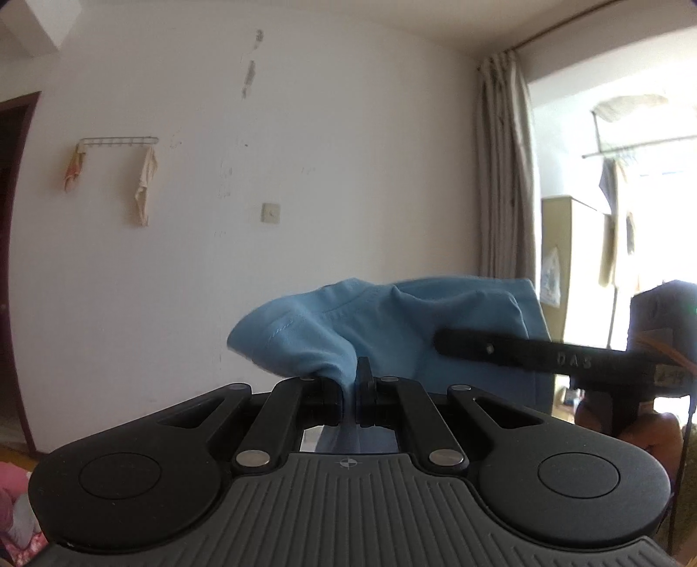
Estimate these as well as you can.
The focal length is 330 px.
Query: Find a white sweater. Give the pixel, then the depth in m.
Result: I can't tell, because I don't see any white sweater.
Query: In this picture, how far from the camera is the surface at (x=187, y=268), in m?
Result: In this image, the depth of the surface at (x=187, y=268) is roughly 1.121m.
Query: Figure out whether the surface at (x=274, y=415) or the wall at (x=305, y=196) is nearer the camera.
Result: In this photo, of the wall at (x=305, y=196) and the surface at (x=274, y=415), the one closer to the camera is the surface at (x=274, y=415).
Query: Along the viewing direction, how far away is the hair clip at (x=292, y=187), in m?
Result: This photo doesn't show any hair clip.
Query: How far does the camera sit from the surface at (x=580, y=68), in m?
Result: The photo places the surface at (x=580, y=68) at a depth of 0.876m.
